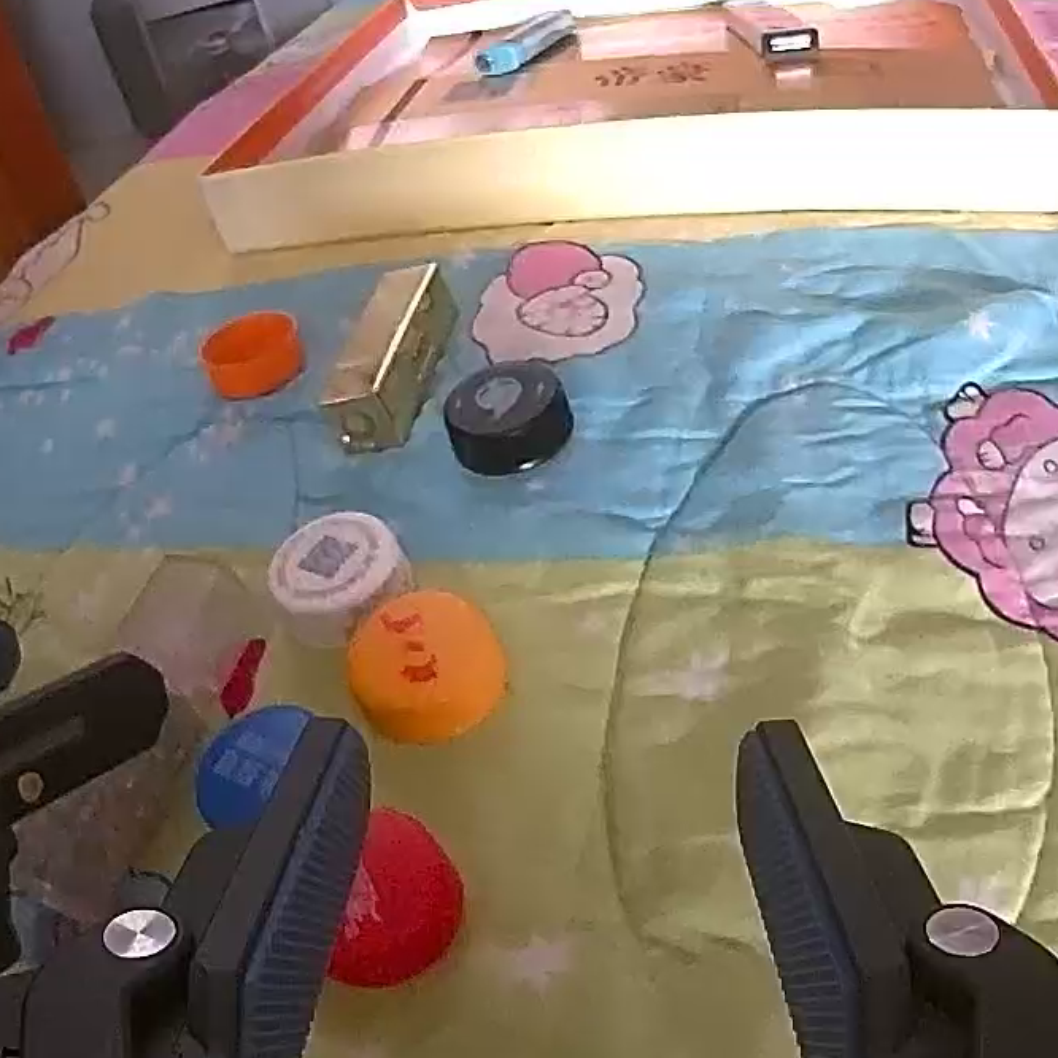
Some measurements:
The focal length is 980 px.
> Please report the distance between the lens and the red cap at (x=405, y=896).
about 14.4 cm
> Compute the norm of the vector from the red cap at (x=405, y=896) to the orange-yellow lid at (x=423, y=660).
about 4.7 cm
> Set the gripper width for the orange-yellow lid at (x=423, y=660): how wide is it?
about 2.9 cm
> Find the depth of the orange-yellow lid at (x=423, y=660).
about 17.8 cm
